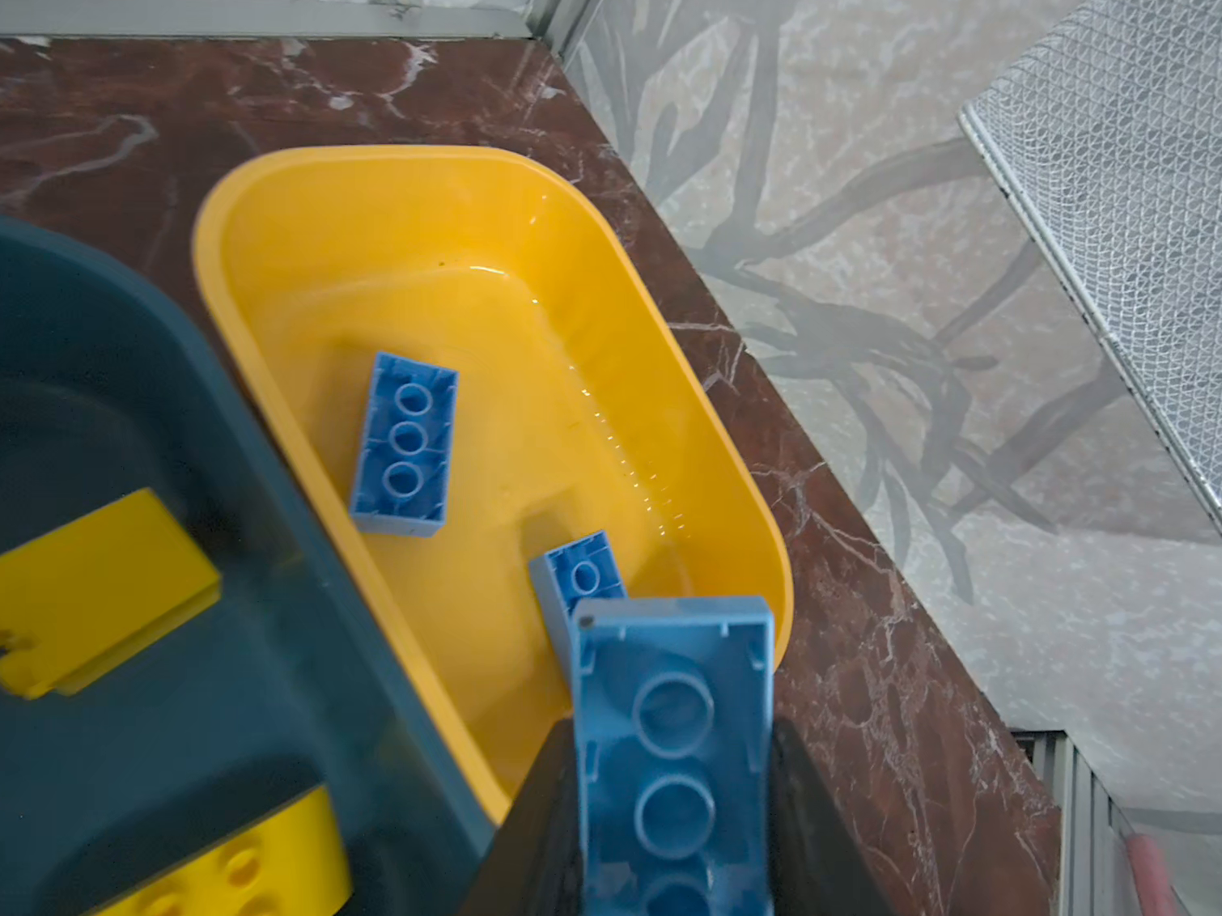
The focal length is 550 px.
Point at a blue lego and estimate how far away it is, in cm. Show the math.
Position in the image: (672, 763)
Opposite edges: (578, 761), (767, 761)
Size in pixels = 767 - 578 = 189 px
Actual size: about 2.9 cm
Depth = focal length * actual size / size in pixels = 550 * 2.9 / 189 = 8.4 cm
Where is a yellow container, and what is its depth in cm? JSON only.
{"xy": [448, 233], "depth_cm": 25.8}
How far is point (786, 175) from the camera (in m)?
0.41
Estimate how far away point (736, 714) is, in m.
0.08
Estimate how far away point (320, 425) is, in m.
0.21
